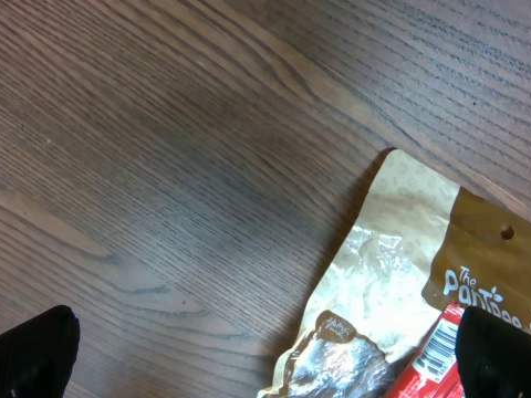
- For pointing straight at the red-and-white pack at [429, 380], is the needed shift up or down in the camera frame? Reply in plain English.
- In the wrist camera image, pointing straight at the red-and-white pack at [429, 380] requires the gripper to move down.
- Measure the sideways offset of the packet at [439, 249] from the jaws. (in centimetres) Reply in plain English.
- Seen from the wrist camera, the packet at [439, 249] is offset from the fingertips by 9.5 centimeters to the right.
- The red-and-white pack at [429, 380] right of the gripper? (yes/no)
- Yes
- How far away does the red-and-white pack at [429, 380] sit from the point where this was shot (centimetres)? Reply in plain English.
- Measured from the camera, the red-and-white pack at [429, 380] is 18.8 centimeters away.
- Distance of the packet at [439, 249] from the lens (centimetres)? Reply in plain English.
- From the lens, the packet at [439, 249] is about 19.0 centimeters away.
